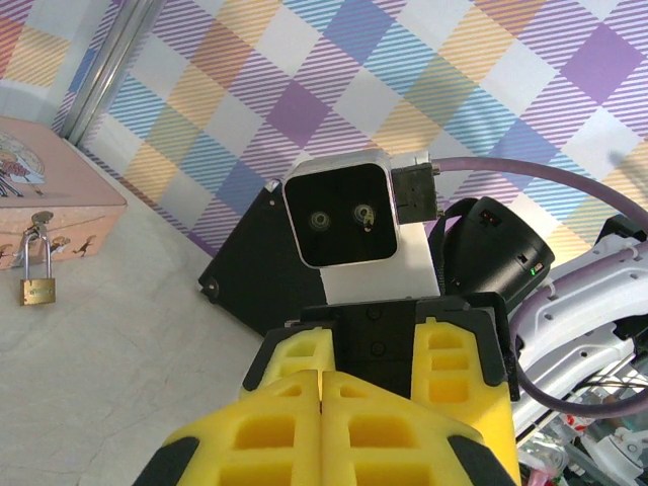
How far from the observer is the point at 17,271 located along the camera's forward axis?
1.392ft

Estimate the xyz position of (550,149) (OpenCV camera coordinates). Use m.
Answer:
(0.395, -0.162, 0.671)

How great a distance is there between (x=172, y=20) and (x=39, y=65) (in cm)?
23.3

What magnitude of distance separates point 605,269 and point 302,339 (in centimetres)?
31.5

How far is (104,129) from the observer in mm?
780

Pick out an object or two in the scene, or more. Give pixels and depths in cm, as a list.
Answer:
- padlock [37,291]: 40.0 cm

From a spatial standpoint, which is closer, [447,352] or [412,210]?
[447,352]

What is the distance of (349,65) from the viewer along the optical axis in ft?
2.255

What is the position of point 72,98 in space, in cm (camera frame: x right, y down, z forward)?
(-45.9, -27.2, 73.5)

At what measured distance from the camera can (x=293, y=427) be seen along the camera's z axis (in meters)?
0.069

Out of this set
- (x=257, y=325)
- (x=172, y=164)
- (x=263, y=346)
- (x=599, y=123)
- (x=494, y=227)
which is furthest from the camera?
(x=172, y=164)

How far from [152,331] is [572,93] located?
0.732 meters

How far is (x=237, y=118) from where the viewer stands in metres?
0.738

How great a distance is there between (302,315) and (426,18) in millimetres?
656

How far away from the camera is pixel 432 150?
0.698 m

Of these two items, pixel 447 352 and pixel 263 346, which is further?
pixel 263 346

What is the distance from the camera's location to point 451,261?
0.236 m

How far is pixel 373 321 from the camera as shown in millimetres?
163
